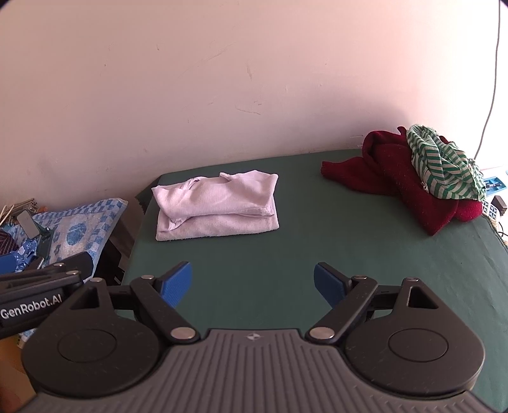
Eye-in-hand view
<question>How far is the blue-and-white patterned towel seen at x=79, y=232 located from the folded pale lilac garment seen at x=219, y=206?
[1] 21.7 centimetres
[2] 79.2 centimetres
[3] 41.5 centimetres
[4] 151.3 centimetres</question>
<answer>3</answer>
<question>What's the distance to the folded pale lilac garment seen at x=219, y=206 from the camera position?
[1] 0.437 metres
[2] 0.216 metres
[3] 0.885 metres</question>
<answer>1</answer>
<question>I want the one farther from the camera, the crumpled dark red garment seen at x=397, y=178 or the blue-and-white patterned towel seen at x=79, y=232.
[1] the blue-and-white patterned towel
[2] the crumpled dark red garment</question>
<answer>1</answer>
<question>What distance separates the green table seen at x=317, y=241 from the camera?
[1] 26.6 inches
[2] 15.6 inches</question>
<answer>2</answer>
